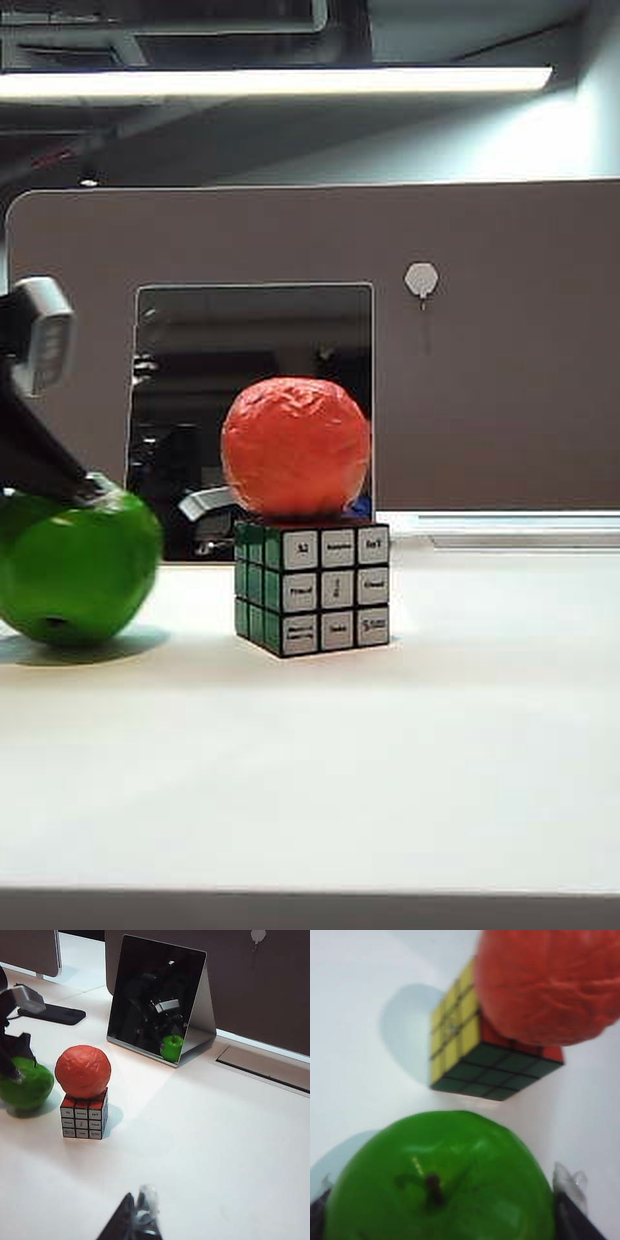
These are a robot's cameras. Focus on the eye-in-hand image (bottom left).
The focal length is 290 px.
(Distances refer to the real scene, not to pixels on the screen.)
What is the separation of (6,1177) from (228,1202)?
0.282 m

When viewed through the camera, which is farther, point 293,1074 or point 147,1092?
point 293,1074

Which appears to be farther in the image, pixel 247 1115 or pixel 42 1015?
pixel 42 1015

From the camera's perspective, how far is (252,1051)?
0.724m

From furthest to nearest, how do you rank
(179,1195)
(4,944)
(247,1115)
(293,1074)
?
(4,944) > (293,1074) > (247,1115) > (179,1195)

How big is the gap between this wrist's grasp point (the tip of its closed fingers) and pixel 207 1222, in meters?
0.289

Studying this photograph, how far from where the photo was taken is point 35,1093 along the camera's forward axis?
453 mm

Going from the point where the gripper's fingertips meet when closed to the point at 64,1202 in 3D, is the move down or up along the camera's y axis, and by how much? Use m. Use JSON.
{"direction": "down", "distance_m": 0.104}

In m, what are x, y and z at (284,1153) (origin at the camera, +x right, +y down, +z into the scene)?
(0.200, 0.105, 0.450)

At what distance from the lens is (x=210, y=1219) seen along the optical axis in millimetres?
351

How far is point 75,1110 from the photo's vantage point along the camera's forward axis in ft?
1.346

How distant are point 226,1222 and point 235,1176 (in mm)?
72

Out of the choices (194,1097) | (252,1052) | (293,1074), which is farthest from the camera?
(252,1052)

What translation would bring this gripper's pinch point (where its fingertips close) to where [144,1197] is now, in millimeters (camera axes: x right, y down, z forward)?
(-7, 104, 273)

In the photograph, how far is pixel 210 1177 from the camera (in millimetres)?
402

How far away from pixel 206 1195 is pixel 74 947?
1.500 metres

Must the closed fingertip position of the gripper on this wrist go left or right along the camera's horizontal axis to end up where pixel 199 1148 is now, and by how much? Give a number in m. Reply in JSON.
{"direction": "right", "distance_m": 0.073}

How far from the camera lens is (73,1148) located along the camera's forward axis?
425 millimetres

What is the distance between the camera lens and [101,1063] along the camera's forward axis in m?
0.400

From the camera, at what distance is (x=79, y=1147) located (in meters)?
0.429

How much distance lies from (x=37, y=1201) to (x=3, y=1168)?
0.240 feet

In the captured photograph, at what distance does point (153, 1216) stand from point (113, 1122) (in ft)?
0.568

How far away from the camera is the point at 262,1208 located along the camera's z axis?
1.208ft

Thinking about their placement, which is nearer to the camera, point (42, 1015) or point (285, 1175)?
point (285, 1175)

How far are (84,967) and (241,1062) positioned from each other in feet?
2.791

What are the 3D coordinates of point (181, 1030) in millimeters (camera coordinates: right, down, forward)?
(56, -113, 607)

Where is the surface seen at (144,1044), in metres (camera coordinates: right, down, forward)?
(-0.024, -0.091, 0.659)
